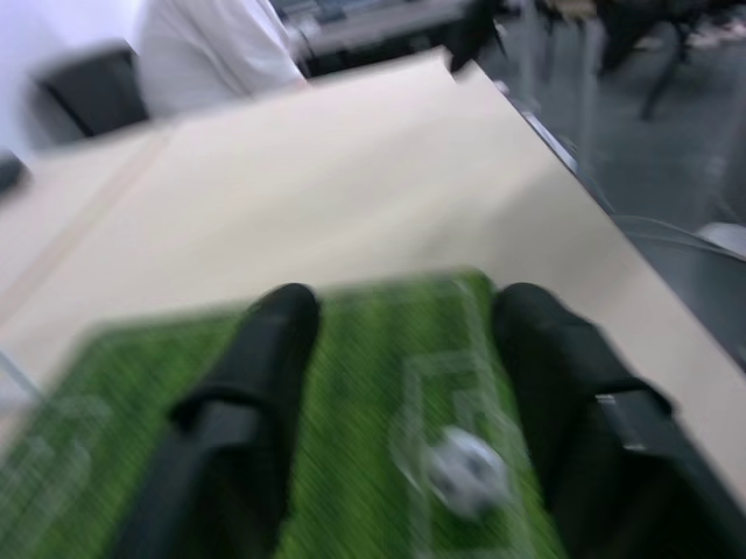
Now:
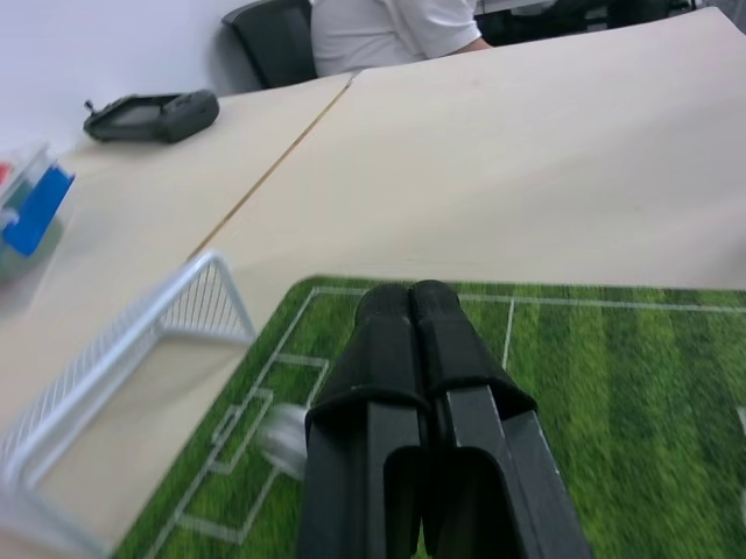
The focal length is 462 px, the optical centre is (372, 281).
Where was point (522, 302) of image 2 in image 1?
hidden
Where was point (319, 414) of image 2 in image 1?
on the gripper
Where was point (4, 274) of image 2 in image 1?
out of view
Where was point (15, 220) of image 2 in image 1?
out of view
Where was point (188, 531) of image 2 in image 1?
out of view
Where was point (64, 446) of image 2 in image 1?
out of view
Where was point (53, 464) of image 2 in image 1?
out of view
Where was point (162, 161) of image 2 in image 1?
out of view
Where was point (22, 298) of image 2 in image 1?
out of view
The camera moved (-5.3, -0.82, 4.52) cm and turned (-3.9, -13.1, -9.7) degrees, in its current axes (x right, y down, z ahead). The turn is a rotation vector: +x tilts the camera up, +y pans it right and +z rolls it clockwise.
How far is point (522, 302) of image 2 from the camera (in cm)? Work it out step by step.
Same point in image 1: hidden, so can't triangulate
Estimated depth: about 22.4 cm
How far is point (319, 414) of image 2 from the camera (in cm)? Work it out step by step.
Same point in image 1: it moves with the camera, so can't triangulate
Estimated depth: about 6.4 cm
